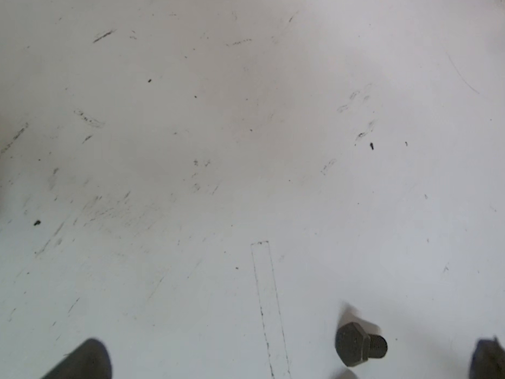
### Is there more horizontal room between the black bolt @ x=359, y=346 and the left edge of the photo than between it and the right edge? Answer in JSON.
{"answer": "yes"}

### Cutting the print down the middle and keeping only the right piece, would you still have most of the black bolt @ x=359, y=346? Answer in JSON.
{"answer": "yes"}

